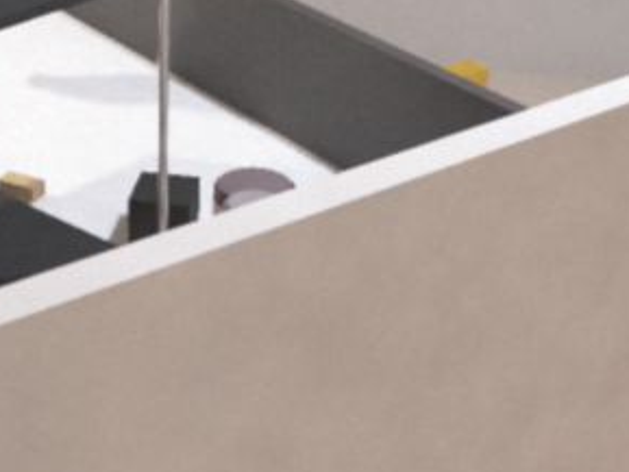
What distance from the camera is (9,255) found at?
1.263 meters

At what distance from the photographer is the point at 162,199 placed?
1.224 metres

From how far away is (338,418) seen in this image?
0.588 metres

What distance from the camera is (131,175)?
1.443 meters

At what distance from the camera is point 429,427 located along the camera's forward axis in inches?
25.15

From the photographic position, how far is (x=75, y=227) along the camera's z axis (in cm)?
131.7
